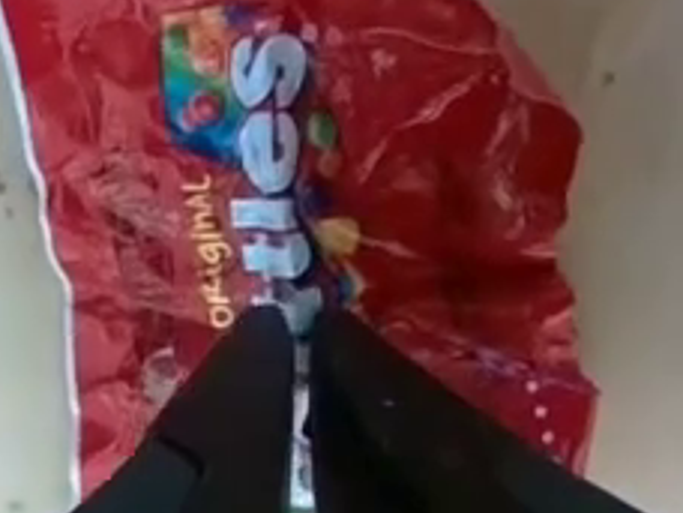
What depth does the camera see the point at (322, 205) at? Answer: Its depth is about 4.4 in.
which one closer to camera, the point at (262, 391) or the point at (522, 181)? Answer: The point at (262, 391), it seems.
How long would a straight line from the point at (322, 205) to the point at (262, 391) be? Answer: Roughly 1.3 in in a straight line.
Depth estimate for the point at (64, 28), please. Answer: Roughly 4.4 in from the viewpoint.
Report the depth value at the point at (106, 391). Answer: Approximately 4.7 in.
